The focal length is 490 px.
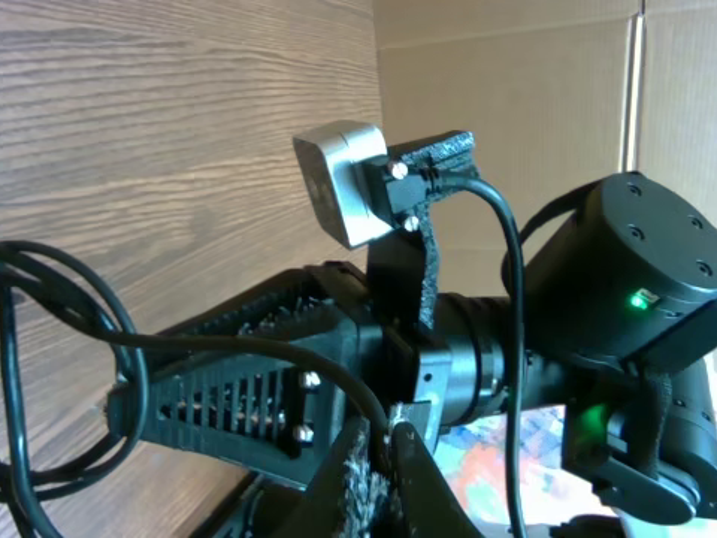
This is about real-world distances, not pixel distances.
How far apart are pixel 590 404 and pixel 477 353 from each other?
0.069 m

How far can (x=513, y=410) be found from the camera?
0.659ft

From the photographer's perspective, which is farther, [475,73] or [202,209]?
[475,73]

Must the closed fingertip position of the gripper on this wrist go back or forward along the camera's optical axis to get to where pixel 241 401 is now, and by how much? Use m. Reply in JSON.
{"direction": "forward", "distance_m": 0.072}

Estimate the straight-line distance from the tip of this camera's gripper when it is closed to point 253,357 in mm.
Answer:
78

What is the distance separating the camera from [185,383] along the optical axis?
6.30 inches

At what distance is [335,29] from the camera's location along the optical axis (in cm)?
75.5

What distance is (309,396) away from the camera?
169 millimetres

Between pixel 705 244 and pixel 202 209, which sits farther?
pixel 202 209

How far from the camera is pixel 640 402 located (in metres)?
0.201

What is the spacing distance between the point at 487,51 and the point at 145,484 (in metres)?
0.799

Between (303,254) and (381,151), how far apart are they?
1.790 ft

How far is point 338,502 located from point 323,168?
114 mm

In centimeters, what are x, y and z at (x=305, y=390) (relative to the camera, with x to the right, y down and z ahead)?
(-1.8, 4.2, 16.9)

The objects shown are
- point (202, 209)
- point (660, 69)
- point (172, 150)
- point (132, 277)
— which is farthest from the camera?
point (660, 69)

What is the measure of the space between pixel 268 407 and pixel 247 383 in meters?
0.013

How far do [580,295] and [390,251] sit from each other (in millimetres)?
73

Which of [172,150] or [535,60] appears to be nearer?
[172,150]

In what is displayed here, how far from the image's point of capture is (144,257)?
451 mm

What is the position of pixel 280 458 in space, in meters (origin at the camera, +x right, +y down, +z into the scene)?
(-0.027, 0.067, 0.172)

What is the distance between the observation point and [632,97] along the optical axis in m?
0.751

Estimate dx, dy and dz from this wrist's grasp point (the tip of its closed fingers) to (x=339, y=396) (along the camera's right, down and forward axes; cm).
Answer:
(-1.1, 1.0, 7.4)

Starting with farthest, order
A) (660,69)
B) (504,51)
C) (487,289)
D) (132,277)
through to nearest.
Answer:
(487,289) > (504,51) > (660,69) > (132,277)

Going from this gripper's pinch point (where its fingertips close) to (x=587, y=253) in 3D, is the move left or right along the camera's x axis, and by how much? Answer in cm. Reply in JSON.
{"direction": "right", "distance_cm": 7.8}

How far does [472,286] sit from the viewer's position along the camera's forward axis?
38.28 inches

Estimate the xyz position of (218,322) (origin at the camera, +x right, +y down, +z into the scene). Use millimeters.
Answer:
(-53, 20, 188)

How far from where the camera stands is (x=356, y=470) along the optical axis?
71mm
